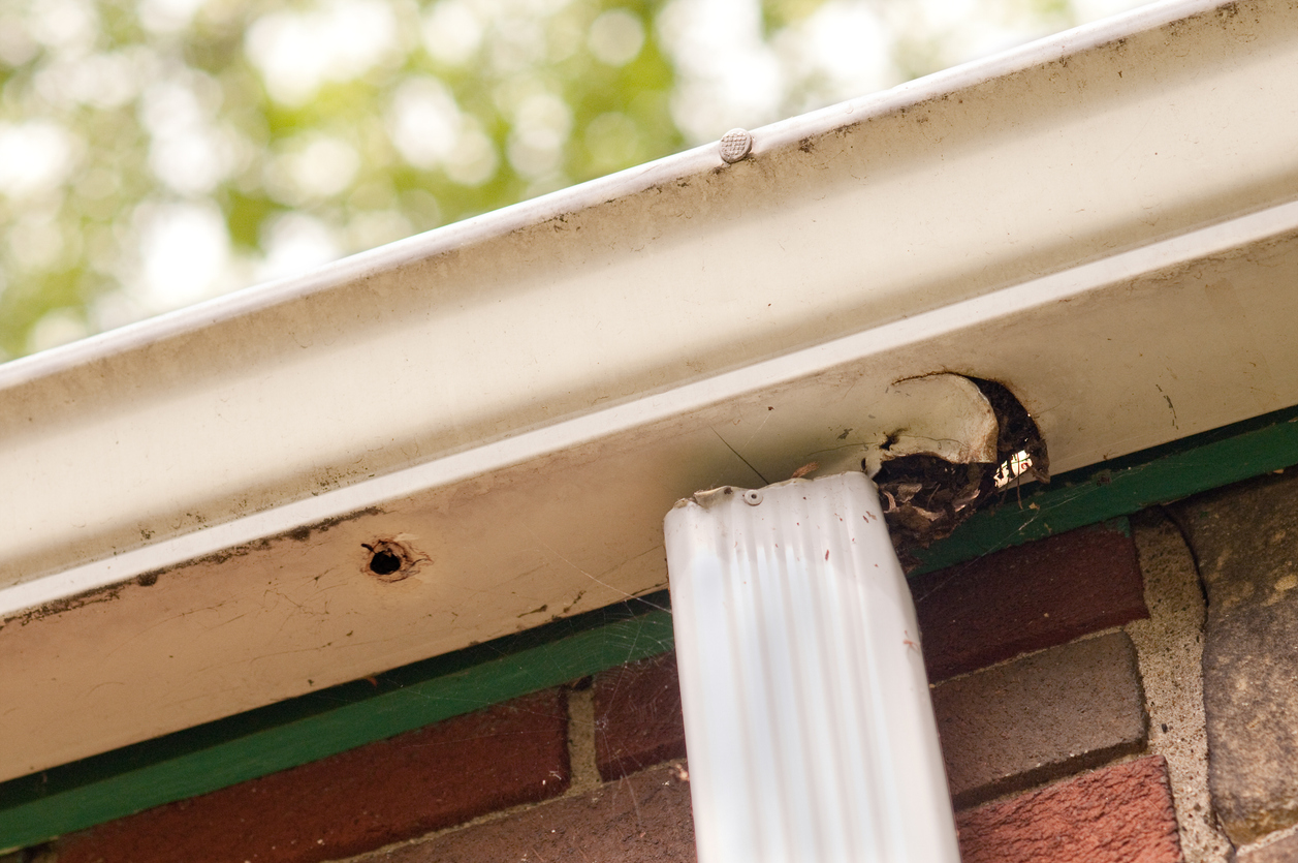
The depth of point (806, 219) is 0.410 meters.
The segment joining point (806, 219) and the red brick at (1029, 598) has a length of 0.167 meters.
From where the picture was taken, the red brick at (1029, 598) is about 0.467 meters away.
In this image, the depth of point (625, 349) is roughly 0.412 meters.
